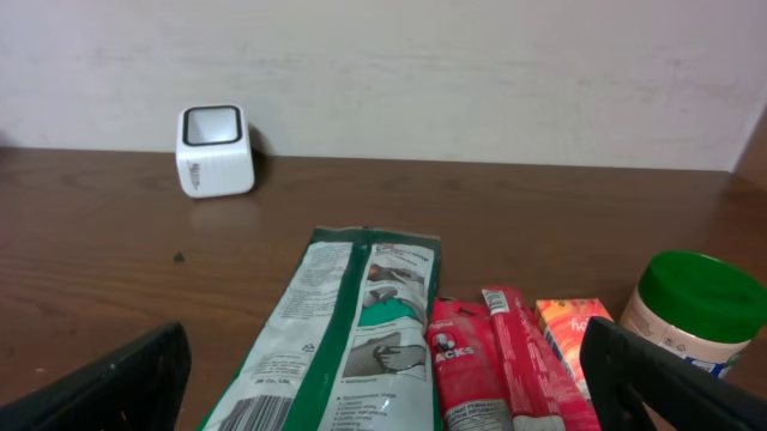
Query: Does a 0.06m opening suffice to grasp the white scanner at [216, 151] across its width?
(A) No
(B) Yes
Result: A
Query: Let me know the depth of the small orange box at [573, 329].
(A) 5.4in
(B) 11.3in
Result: B
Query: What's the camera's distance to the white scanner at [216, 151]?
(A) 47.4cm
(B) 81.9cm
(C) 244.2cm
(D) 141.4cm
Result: A
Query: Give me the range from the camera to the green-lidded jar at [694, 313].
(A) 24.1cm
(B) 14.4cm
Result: A
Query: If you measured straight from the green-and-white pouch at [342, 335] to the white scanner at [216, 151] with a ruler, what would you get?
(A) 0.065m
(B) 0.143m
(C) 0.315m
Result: C
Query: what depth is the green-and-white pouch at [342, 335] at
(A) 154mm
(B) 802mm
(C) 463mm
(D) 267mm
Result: D
